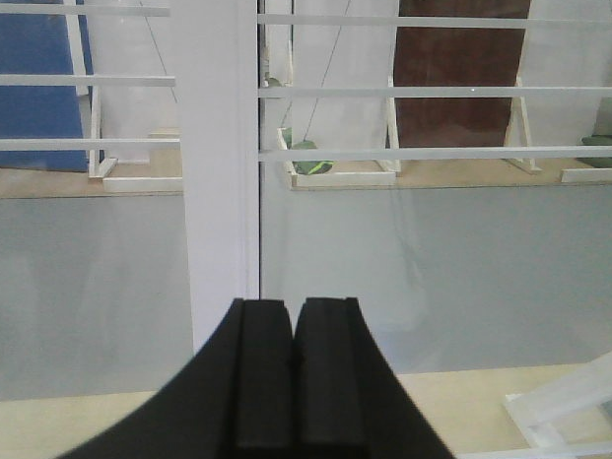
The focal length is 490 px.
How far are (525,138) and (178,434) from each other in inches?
20.99

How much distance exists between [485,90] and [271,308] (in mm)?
457

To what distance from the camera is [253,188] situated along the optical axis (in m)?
0.492

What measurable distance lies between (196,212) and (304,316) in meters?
0.412

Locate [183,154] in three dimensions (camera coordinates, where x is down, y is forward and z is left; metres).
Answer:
(-0.073, 0.469, 0.119)

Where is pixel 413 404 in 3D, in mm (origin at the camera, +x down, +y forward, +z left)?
(29, 83, -18)

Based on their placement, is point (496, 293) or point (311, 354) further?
point (496, 293)

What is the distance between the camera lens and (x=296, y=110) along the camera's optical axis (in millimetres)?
542

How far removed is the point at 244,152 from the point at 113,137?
0.522 ft

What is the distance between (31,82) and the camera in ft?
1.618

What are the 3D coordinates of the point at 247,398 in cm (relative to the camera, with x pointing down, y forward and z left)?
(2.7, 8.1, 0.9)

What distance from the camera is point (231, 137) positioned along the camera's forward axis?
1.530 ft

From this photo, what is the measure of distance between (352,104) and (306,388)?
1.471ft

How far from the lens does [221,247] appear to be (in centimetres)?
51.7

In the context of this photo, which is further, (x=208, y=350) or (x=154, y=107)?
(x=154, y=107)

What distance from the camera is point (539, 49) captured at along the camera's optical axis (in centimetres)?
48.9

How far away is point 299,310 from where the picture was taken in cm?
66.9

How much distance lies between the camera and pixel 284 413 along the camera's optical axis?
7.8cm

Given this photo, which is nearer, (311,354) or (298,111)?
(311,354)

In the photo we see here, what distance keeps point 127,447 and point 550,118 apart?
549 mm

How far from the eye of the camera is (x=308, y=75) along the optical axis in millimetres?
510
